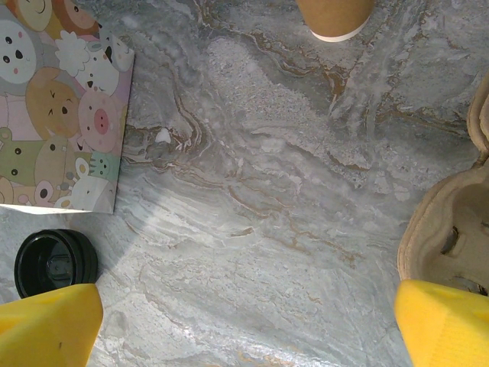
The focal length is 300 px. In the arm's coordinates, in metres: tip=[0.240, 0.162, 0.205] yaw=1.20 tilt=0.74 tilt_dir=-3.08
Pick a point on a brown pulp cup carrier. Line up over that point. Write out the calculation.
Brown pulp cup carrier: at (440, 261)
Going straight down, the gripper lands at: (324, 265)
Error right in the picture ≈ 0.087 m
Error up in the picture ≈ 0.003 m
Picture right, in the arm's axes = (cos(yaw), sin(yaw)) = (cos(1.20), sin(1.20)) = (0.362, 0.932)
Picture up, in the arm's axes = (-sin(yaw), cos(yaw)) = (-0.932, 0.362)
Move = error right × picture right + error up × picture up = 0.087 × (0.362, 0.932) + 0.003 × (-0.932, 0.362) = (0.029, 0.082) m
New position = tip + move = (0.240, 0.162) + (0.029, 0.082) = (0.269, 0.244) m
Length of the move = √(0.029² + 0.082²) = 0.087 m
Lined up before moving (within 0.02 m)? 0.087 ≥ 0.02, so no
